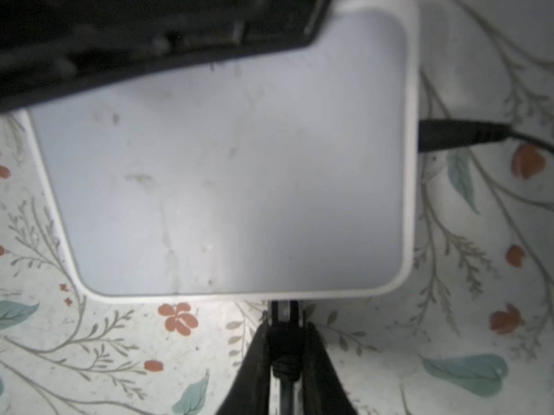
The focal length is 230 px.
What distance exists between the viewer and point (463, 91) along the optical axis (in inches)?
2.71

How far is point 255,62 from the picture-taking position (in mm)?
56

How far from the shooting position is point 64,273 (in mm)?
106

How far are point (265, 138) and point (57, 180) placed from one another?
6.3 cm

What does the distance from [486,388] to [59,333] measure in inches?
7.42

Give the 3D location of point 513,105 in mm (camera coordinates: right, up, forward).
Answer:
(73, 29, 68)

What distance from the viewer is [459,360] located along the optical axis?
0.091m

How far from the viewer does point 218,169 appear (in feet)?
0.211

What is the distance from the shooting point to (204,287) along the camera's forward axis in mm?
73

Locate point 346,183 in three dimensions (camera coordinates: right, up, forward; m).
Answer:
(0.019, 0.006, 0.061)

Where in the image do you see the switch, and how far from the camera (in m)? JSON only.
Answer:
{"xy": [225, 180], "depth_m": 0.065}

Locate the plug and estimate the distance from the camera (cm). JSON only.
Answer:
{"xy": [285, 341], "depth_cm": 7.9}

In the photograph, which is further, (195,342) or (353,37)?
(195,342)

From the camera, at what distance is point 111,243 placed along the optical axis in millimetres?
74

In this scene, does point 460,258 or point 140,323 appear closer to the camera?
point 460,258

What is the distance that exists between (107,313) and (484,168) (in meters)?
0.157

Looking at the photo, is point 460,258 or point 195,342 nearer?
point 460,258

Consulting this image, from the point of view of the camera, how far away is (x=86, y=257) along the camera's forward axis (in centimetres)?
7.7
